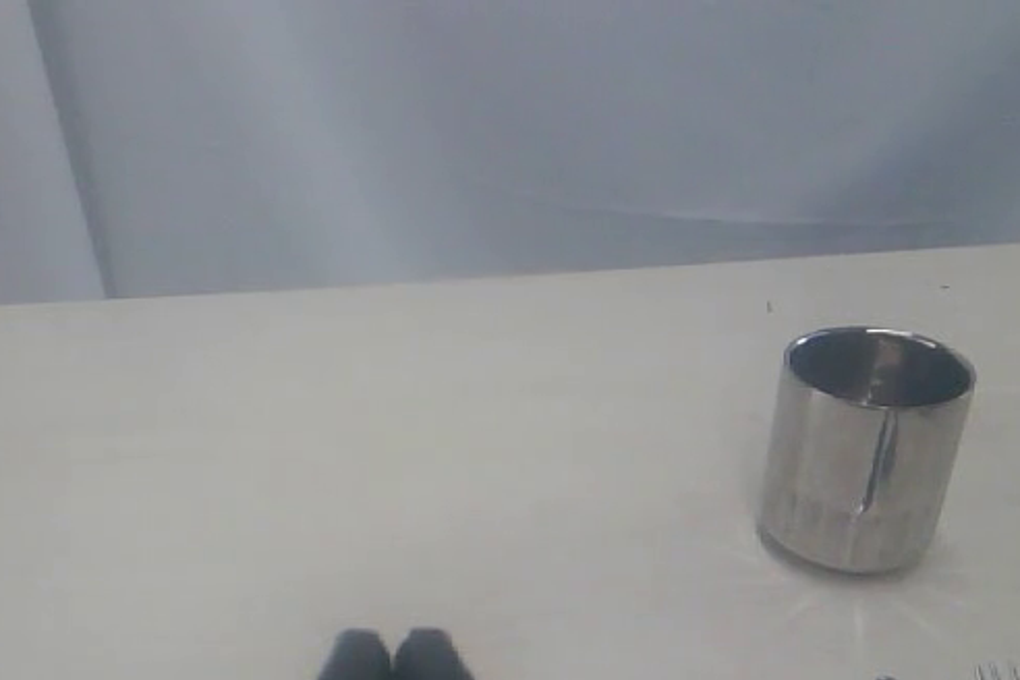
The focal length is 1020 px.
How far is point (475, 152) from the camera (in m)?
0.847
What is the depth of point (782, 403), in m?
0.400
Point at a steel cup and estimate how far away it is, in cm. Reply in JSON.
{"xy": [867, 444], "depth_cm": 37.6}
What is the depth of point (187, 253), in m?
0.891
